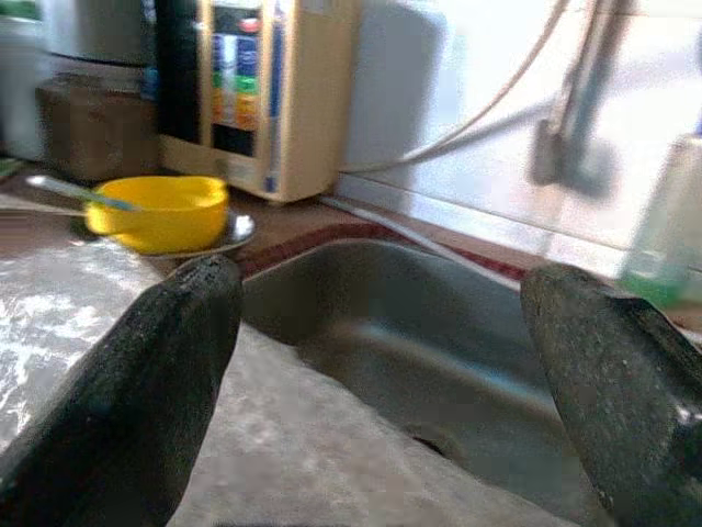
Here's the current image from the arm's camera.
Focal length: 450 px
In terms of depth, which comes first from the camera: the spot at pixel column 278, row 81 or the spot at pixel column 90, row 204? -> the spot at pixel column 90, row 204
Depth of the spot at pixel column 150, row 417 from the viewer, in metres? -> ~0.060 m
Tell me the distance from the viewpoint to the spot at pixel column 655, row 123. Measure in metres. -> ~0.462 m
